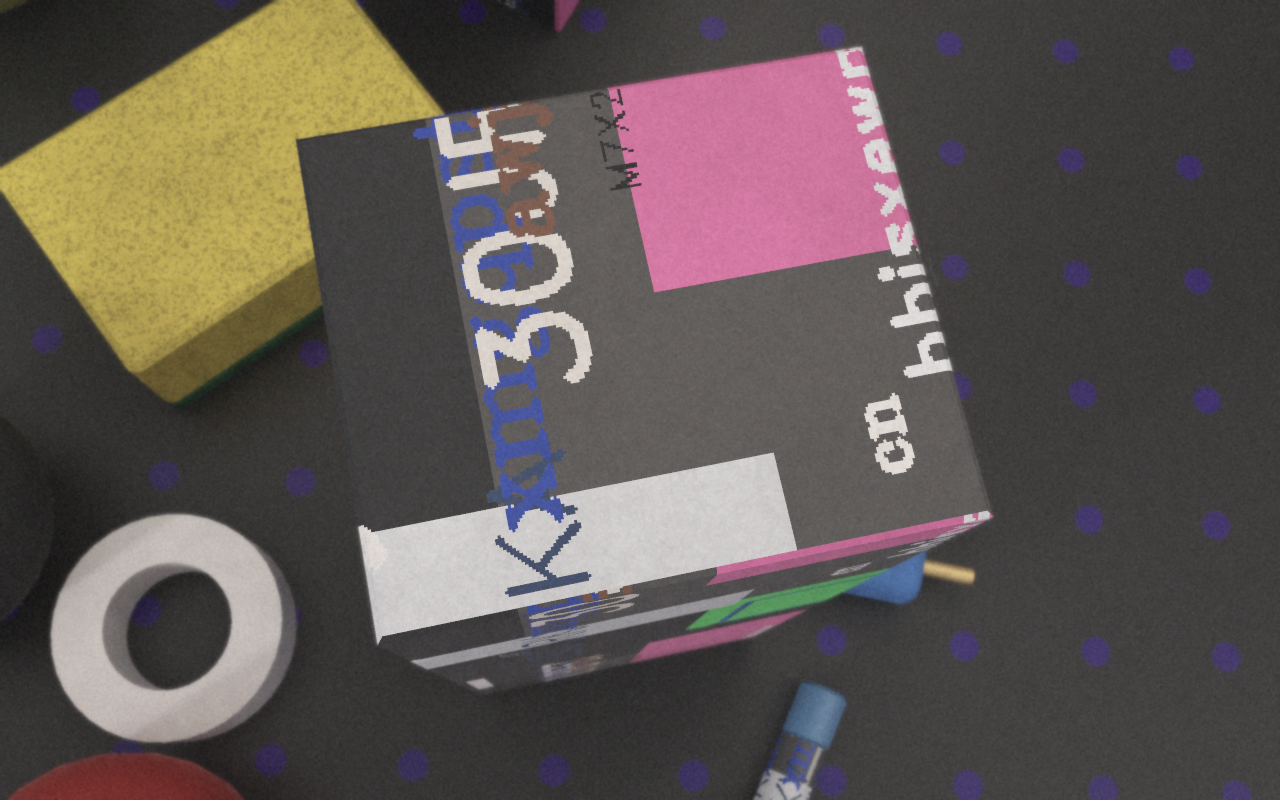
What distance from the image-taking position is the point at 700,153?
166 mm

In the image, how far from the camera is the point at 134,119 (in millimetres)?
337

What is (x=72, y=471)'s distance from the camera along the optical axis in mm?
353

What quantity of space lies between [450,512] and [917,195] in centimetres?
27.0

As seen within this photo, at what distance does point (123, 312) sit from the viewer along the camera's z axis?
324 mm

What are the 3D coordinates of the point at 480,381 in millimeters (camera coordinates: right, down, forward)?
(-19, -2, 156)

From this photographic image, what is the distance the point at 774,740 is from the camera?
34.7 cm

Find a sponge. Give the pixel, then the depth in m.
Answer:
(209, 190), 0.333 m

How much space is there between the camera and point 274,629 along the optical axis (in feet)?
1.07

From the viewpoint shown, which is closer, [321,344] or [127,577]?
[127,577]

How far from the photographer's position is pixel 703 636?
0.29 meters

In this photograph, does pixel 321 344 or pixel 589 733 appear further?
pixel 321 344

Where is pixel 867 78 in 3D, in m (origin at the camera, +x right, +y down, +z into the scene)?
(0.030, -0.042, 0.170)

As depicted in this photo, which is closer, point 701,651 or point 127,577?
point 127,577

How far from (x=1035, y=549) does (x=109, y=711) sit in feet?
0.82

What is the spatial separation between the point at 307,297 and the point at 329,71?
0.198ft

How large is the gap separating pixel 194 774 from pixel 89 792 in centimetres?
2.4

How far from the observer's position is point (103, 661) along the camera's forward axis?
1.059 feet
